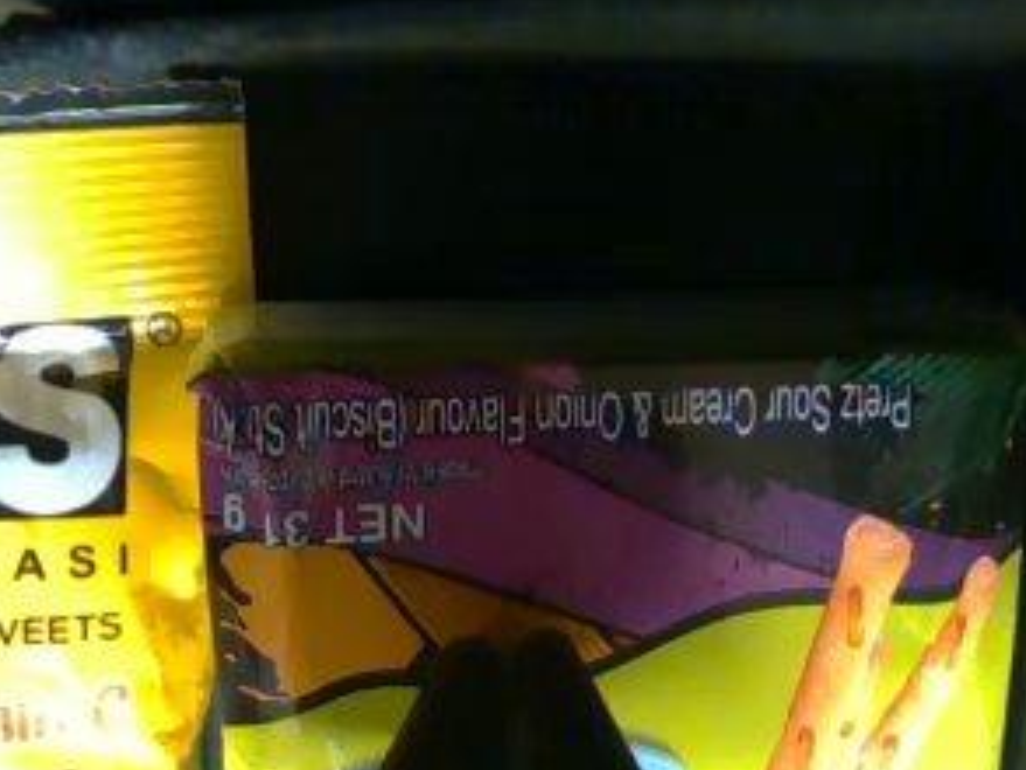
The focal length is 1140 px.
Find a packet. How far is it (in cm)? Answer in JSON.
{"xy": [691, 484], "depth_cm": 9.8}
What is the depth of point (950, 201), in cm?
11.4
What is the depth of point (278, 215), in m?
0.113
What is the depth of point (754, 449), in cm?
9.9
